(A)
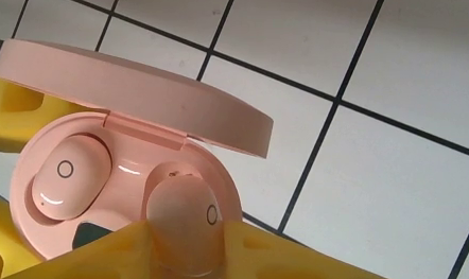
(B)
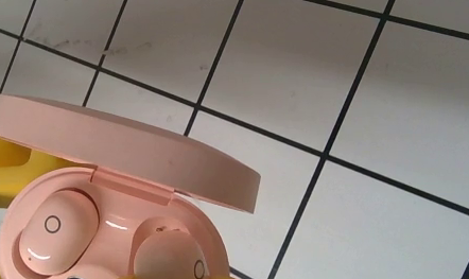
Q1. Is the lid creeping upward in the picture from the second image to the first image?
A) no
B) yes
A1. B

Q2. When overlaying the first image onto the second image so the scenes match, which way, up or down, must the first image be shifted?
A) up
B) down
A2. B

